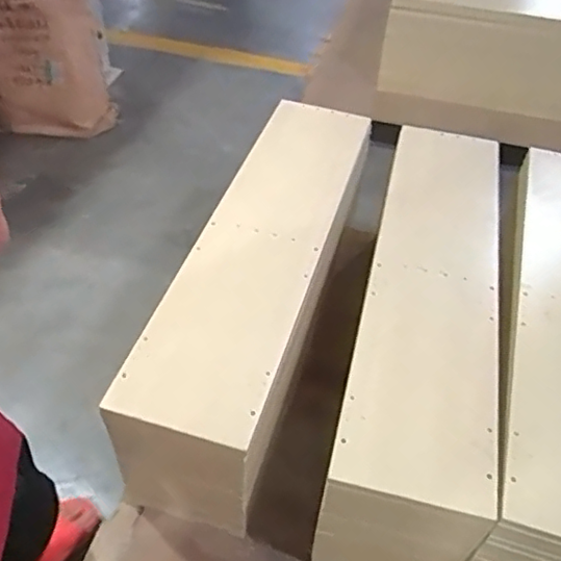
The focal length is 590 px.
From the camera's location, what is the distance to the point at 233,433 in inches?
28.75

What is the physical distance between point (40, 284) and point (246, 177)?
73.5cm

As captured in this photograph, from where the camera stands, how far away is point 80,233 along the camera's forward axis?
5.652 ft

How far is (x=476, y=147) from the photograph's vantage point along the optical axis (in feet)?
3.95

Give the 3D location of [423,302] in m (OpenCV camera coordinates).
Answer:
(0.218, 0.033, 0.903)

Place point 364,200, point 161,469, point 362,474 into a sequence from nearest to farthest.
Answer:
point 362,474
point 161,469
point 364,200

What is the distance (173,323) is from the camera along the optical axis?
858 mm

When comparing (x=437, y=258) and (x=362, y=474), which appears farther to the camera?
(x=437, y=258)

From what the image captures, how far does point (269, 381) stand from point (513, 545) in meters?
0.36

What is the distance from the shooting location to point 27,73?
183.3 cm

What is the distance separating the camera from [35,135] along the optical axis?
1882 millimetres

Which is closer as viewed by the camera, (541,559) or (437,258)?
(541,559)

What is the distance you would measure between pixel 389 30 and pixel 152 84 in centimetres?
88.2

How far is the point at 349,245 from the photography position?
1.47m

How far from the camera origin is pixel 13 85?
1.85 metres

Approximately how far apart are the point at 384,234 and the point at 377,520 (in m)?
0.47

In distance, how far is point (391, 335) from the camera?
2.855 feet

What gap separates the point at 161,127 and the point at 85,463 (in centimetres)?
122.6

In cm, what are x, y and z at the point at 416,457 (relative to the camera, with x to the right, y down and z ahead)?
(16.6, 21.6, 71.9)

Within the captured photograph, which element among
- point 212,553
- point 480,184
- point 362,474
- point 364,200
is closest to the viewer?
point 362,474

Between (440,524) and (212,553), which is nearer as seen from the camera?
(440,524)

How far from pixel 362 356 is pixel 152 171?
1269 mm

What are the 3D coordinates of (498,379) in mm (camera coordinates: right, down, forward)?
(298, 136, 808)
